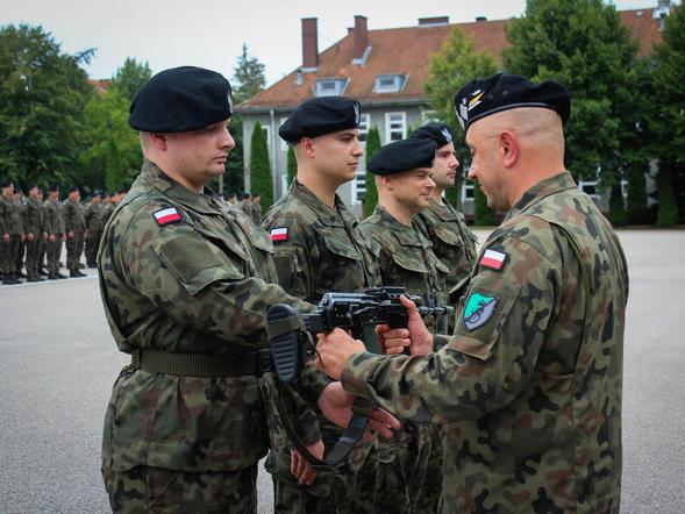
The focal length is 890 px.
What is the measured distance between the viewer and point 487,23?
5828 cm

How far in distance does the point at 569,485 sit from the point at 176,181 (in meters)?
1.67

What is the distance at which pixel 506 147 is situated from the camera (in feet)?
8.77

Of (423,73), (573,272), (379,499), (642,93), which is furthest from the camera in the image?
(423,73)

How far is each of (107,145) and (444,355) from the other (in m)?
69.7

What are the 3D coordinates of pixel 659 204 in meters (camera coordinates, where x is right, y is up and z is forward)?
(15.61, 2.60, 43.67)

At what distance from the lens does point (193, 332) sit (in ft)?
9.67

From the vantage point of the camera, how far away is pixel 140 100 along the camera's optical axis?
313 cm

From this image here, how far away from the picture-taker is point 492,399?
2.40 metres

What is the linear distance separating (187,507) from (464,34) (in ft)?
180

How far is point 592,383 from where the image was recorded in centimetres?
253

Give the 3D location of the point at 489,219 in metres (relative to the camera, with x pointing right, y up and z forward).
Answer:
(7.60, 1.96, 46.13)

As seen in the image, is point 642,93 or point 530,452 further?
point 642,93

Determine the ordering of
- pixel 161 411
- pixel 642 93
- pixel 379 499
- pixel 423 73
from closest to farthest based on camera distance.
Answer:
pixel 161 411 < pixel 379 499 < pixel 642 93 < pixel 423 73

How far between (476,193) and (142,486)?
4510 cm

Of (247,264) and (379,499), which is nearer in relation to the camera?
(247,264)

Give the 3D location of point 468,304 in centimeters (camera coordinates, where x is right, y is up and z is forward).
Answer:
(35, -13, 246)

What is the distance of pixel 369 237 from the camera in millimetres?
4671

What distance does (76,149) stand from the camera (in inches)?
2322

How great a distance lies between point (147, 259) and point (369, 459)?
66.1 inches

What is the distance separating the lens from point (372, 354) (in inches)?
105

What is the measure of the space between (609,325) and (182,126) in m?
1.56

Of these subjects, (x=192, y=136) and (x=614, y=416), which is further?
(x=192, y=136)
